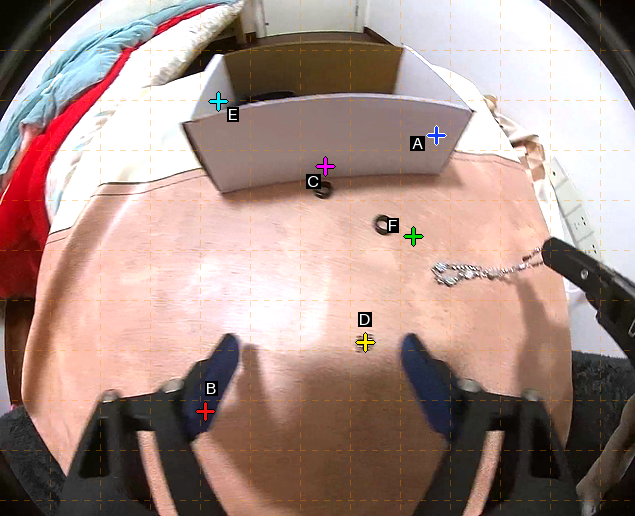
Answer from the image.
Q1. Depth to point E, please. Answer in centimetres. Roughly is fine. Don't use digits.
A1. Fourteen centimetres.

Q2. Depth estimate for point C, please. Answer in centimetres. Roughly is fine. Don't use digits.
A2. Fifteen centimetres.

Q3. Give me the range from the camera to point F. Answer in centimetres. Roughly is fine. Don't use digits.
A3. Fifteen centimetres.

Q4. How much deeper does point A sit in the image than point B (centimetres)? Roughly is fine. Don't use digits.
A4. Six centimetres.

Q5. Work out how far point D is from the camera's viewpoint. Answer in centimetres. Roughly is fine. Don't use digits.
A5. Thirteen centimetres.

